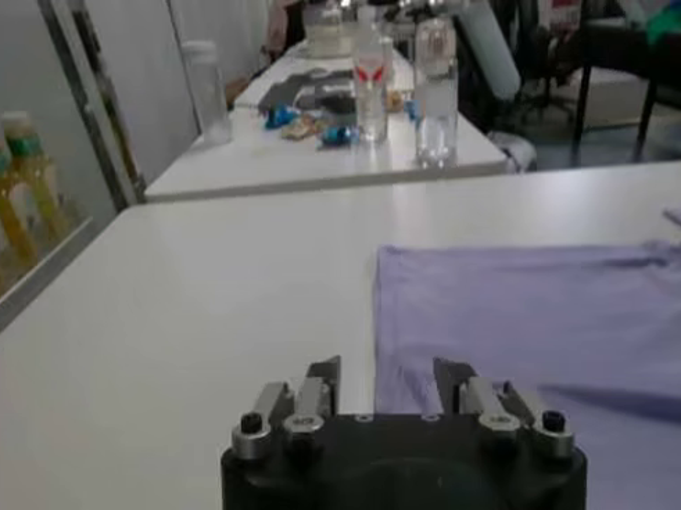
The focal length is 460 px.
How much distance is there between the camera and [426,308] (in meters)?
0.42

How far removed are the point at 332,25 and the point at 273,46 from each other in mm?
2562

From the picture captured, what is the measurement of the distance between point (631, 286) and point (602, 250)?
0.207 feet

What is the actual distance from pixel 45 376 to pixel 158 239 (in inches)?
9.56

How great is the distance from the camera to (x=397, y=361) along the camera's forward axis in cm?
36.0

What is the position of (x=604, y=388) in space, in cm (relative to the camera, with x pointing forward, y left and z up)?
(29.9, -17.9, -9.1)

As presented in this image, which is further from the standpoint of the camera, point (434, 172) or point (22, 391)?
point (434, 172)

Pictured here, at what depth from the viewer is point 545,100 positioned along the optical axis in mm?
3710

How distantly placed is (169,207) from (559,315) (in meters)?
0.55

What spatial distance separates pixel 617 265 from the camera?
437 millimetres

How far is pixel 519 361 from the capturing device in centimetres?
34.3

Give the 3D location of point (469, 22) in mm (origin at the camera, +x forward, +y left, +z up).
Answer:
(2058, -588, 1053)

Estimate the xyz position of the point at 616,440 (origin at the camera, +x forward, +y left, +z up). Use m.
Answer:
(0.275, -0.173, -0.116)

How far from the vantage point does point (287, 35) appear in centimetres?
426.9

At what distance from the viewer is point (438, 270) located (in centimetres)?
46.5

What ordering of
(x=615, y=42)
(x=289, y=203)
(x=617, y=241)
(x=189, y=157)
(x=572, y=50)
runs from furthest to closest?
(x=572, y=50) → (x=615, y=42) → (x=189, y=157) → (x=289, y=203) → (x=617, y=241)

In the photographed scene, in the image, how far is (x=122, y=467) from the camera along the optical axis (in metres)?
0.31

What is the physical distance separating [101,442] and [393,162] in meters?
0.58

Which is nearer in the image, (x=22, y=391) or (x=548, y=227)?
(x=22, y=391)

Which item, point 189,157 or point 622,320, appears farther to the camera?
point 189,157

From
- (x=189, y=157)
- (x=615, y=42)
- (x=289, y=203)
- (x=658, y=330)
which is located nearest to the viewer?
(x=658, y=330)

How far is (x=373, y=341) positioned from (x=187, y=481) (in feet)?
0.56

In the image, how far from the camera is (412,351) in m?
0.37
